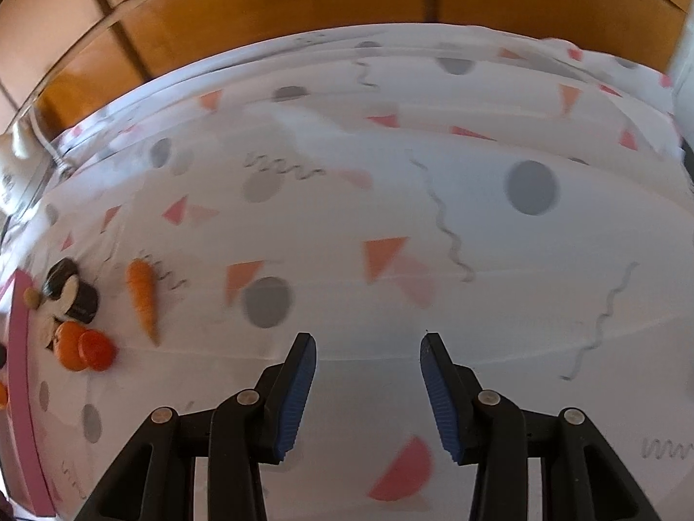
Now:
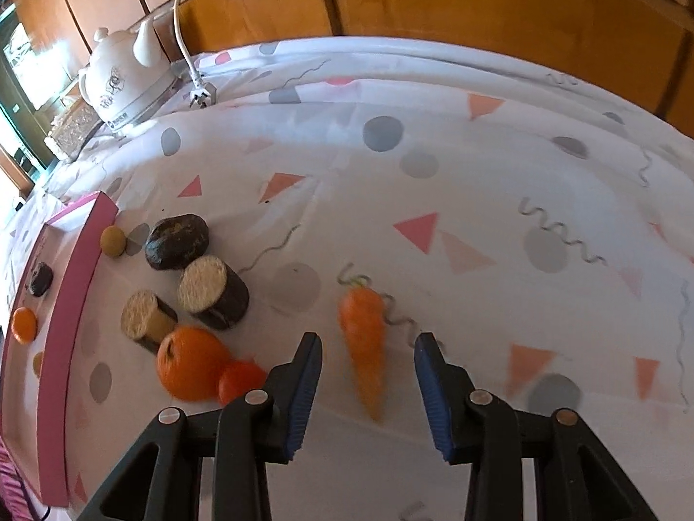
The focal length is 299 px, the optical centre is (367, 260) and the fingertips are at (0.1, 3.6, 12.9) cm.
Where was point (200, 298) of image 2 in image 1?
[67, 303]
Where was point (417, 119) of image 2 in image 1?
[180, 130]
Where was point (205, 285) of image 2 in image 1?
[69, 294]
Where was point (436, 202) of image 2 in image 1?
[188, 186]
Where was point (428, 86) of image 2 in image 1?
[184, 102]
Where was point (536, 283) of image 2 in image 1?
[251, 214]
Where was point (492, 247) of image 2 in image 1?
[219, 202]
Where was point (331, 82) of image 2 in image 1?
[126, 131]
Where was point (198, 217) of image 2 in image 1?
[67, 258]
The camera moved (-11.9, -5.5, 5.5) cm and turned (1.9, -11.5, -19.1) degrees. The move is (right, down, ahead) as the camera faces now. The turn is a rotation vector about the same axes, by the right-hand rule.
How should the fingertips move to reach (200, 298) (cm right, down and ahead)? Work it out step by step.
In image 1: (67, 303)
Lens distortion: too large to triangulate
Depth: about 13.5 cm
Right of the camera: about -8.6 cm
Down from the camera: about 2.0 cm
Offset = (right, down, depth) - fingertips = (-8.6, 2.0, 13.5) - (0.1, 3.6, 12.9) = (-8.7, -1.6, 0.6) cm
Between the fingers? no
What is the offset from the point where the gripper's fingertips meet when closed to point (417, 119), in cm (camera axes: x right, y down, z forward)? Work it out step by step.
In image 1: (180, 130)
Lens distortion: too large to triangulate
Depth: about 19.8 cm
Right of the camera: about 3.7 cm
Down from the camera: about -10.3 cm
Offset = (right, down, depth) - fingertips = (3.7, -10.3, 19.8) - (0.1, 3.6, 12.9) = (3.6, -13.9, 6.9) cm
Between the fingers? no
